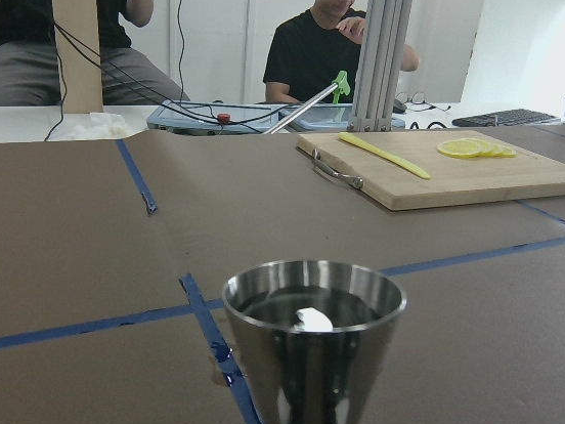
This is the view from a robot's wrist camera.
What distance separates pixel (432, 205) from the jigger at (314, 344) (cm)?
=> 42.7 cm
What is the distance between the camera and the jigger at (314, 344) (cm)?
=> 10.8 cm
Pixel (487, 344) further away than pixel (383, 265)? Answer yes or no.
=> no
